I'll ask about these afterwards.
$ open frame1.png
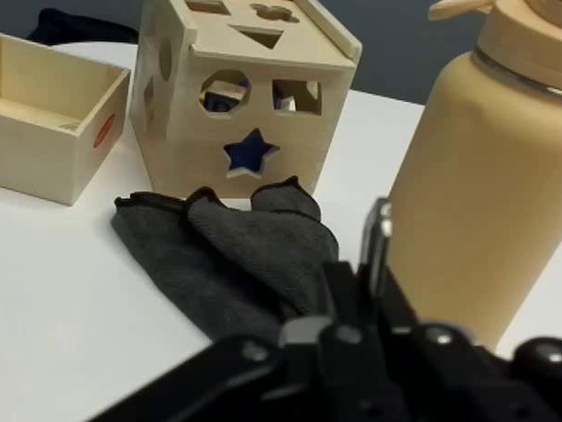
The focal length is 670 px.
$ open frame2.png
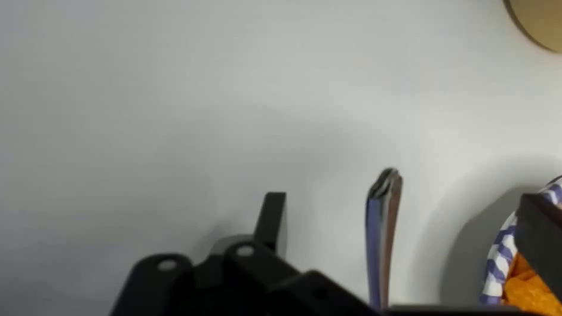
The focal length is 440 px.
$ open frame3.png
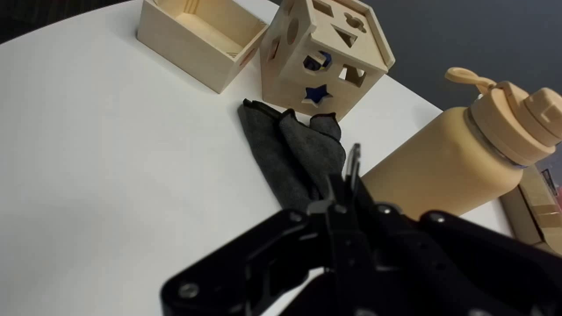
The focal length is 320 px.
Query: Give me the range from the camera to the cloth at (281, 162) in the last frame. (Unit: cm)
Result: 40.9 centimetres
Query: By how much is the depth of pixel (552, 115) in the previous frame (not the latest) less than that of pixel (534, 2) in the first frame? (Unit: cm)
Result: 4.8 centimetres
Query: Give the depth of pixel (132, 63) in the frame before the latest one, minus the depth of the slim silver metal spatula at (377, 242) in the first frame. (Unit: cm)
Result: 4.7 centimetres
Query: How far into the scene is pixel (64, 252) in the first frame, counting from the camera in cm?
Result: 44.7 centimetres
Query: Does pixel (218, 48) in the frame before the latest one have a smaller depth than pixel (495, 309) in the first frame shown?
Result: yes
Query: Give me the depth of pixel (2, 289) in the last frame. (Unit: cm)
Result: 23.2 centimetres
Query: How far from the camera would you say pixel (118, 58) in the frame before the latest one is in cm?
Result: 20.4 centimetres
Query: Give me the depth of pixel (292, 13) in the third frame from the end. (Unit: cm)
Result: 58.2 centimetres
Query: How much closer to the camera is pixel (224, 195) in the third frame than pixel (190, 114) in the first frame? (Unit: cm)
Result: 13.5 centimetres
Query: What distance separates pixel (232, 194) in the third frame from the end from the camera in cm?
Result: 55.5 centimetres
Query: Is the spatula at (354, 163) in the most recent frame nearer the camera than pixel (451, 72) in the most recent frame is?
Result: yes
